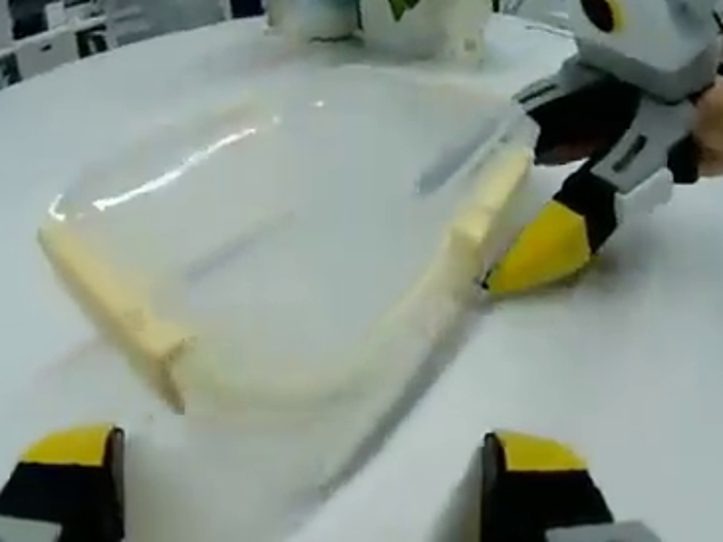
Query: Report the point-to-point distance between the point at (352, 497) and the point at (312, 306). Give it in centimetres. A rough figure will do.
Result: About 8 cm.
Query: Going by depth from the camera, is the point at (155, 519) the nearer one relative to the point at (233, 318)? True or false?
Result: true
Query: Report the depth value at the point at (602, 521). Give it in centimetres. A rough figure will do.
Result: Close to 7 cm.
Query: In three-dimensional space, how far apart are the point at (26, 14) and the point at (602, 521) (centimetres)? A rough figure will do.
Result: It comes to 545 cm.
